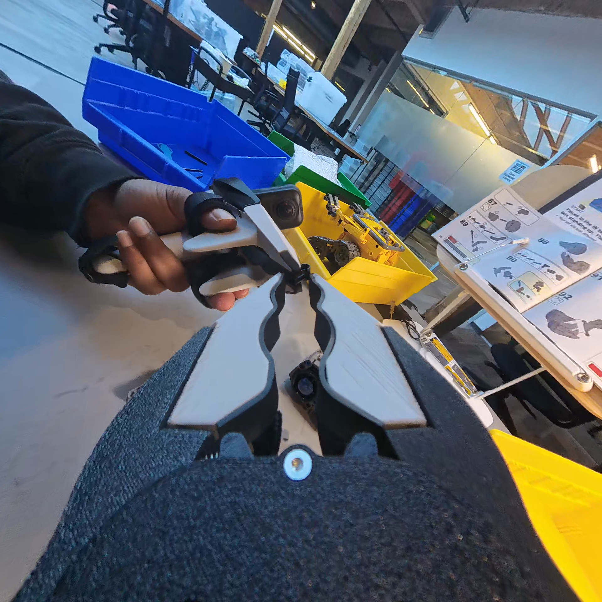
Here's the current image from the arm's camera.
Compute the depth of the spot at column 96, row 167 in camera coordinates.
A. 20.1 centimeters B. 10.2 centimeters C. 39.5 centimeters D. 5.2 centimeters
A

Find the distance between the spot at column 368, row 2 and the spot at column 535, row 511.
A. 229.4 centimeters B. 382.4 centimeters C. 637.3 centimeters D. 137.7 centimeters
C

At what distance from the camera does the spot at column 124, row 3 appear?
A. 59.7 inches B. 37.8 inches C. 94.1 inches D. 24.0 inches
C

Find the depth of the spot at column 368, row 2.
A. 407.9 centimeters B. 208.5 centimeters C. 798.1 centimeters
A

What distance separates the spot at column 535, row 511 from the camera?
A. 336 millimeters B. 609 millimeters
A

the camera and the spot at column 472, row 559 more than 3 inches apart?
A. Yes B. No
B

